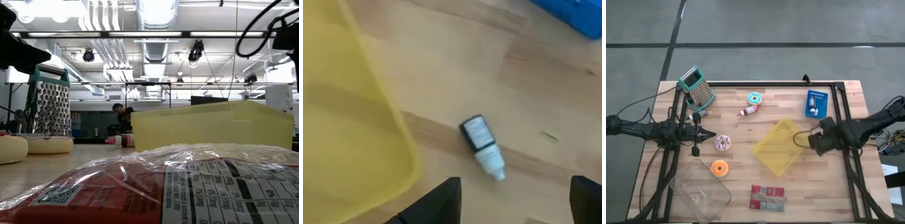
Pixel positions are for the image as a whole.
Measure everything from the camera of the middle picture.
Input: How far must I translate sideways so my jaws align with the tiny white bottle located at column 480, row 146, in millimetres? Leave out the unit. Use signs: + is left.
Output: 19
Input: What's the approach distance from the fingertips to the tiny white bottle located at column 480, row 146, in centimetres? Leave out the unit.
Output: 10.0
